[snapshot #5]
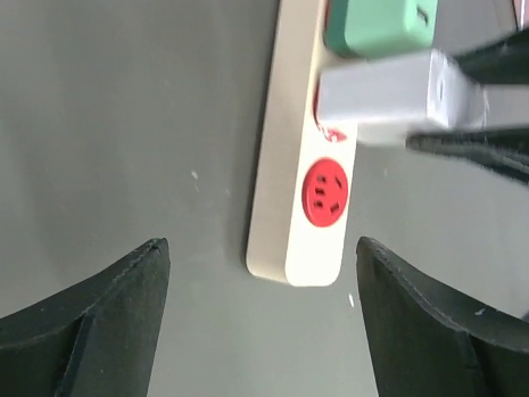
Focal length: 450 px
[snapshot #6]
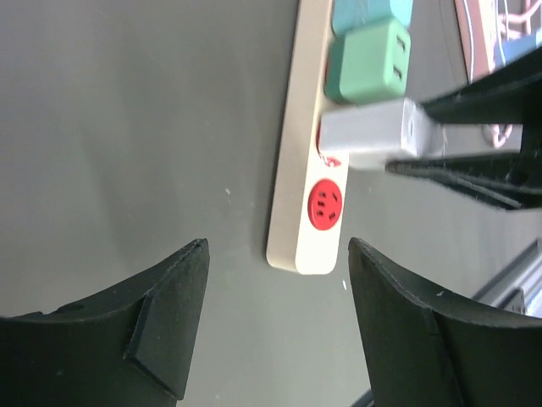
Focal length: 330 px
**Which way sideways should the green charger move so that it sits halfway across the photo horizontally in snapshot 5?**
left

